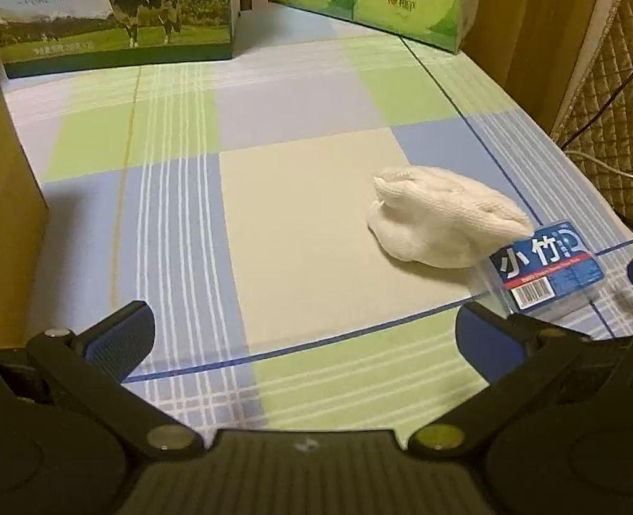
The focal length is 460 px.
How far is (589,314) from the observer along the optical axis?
0.885ft

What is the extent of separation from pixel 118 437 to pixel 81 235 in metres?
0.267

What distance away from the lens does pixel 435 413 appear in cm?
23.2

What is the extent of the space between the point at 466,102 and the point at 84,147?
0.354m

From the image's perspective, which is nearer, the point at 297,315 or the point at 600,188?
the point at 297,315

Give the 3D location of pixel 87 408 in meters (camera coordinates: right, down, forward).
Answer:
(-0.038, 0.026, 0.068)

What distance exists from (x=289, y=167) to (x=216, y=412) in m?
0.191

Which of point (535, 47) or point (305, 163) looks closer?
point (305, 163)

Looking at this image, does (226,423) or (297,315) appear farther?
(297,315)

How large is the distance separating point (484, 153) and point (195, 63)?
0.300 m

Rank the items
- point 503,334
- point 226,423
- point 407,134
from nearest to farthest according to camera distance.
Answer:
point 503,334, point 226,423, point 407,134

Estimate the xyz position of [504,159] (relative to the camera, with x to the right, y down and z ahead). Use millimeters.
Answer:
(160, -80, 362)

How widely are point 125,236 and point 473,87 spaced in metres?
0.359

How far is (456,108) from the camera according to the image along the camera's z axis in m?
0.404

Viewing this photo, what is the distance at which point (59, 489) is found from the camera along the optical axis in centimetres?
4.8

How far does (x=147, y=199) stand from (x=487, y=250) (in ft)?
0.759

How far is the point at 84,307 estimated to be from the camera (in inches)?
10.16

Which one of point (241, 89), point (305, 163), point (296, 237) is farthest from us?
point (241, 89)

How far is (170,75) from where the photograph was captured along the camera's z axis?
42.0 centimetres

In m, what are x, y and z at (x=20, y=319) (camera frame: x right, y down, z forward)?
(-0.179, 0.044, 0.238)

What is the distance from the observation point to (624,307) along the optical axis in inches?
10.69

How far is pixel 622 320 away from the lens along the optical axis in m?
0.266

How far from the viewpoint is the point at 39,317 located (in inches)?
9.84
